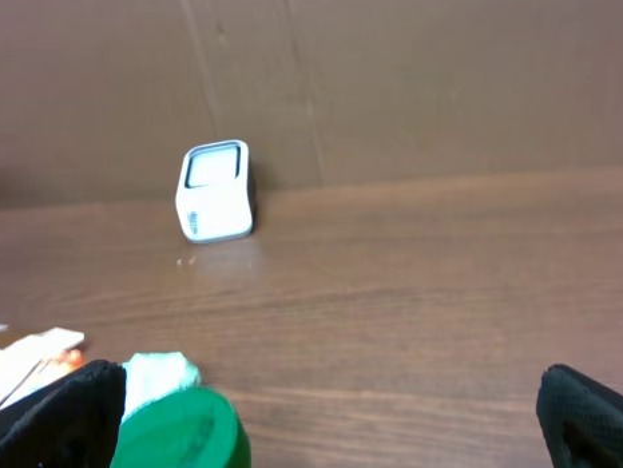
to reach the green lid the gripper should move how much each direction in its frame
A rough figure will do.
Left: 0.07 metres, then down: 0.10 metres, then forward: 0.07 metres
